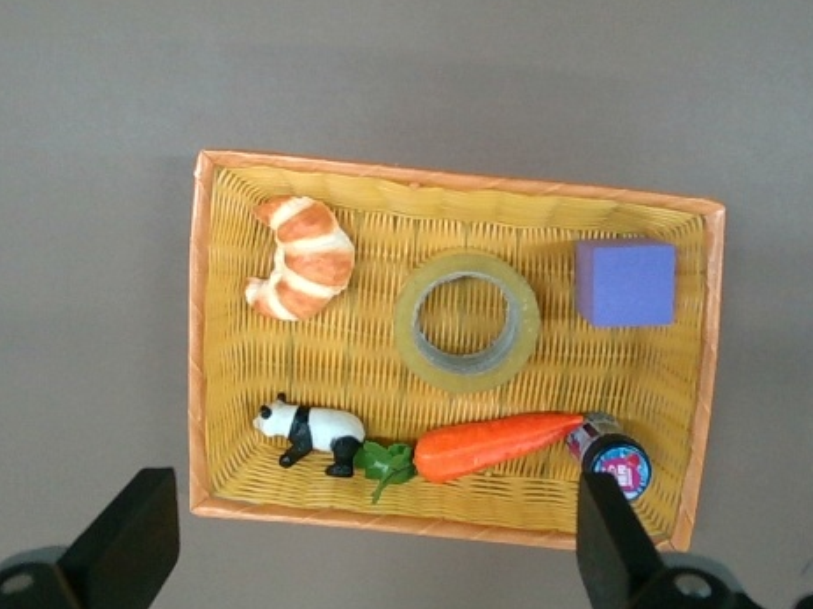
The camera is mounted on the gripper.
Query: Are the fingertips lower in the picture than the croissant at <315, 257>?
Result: Yes.
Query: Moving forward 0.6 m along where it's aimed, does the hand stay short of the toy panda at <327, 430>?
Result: No
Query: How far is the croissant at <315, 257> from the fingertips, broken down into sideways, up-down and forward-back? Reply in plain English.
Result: 0.070 m left, 0.030 m up and 0.356 m forward in the gripper frame.
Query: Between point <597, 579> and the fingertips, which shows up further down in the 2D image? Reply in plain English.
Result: Point <597, 579> is further down in the 2D image.
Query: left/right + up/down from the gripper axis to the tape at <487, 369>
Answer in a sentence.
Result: To center the tape at <487, 369> on the tool axis, the gripper moves 0.062 m right and 0.060 m down.
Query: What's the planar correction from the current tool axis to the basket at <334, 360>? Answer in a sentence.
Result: Aligning the claw with the basket at <334, 360> in the gripper's frame takes 0.063 m left and 0.063 m down.
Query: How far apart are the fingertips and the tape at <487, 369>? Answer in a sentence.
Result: That's about 0.376 m.
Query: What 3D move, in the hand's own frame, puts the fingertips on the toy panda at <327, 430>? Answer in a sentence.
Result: Measured from the fingertips in gripper coordinates, the toy panda at <327, 430> lies 0.065 m left, 0.114 m down and 0.379 m forward.
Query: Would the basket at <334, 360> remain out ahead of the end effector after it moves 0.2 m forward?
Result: Yes
